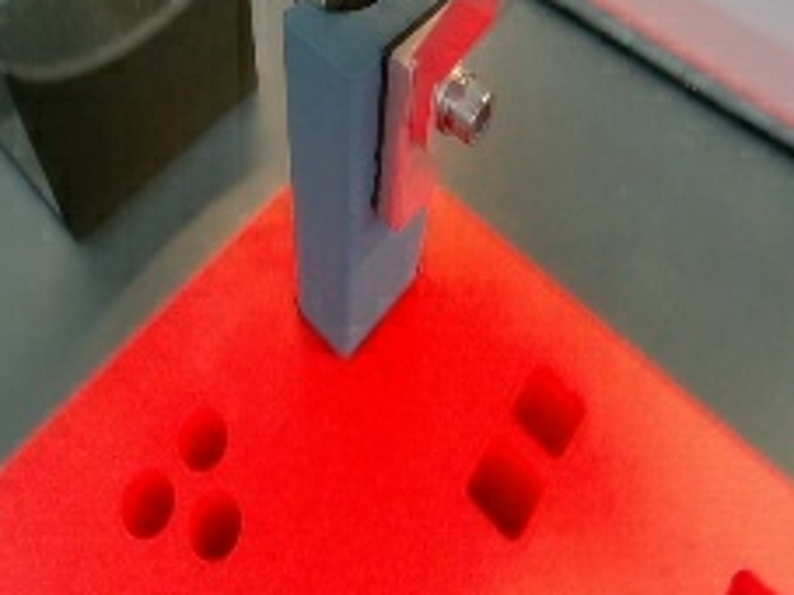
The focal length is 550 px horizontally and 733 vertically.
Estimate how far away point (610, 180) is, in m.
0.283
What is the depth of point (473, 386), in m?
0.174
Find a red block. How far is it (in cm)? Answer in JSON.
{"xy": [613, 579], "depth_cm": 14.8}
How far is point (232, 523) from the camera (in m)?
0.165
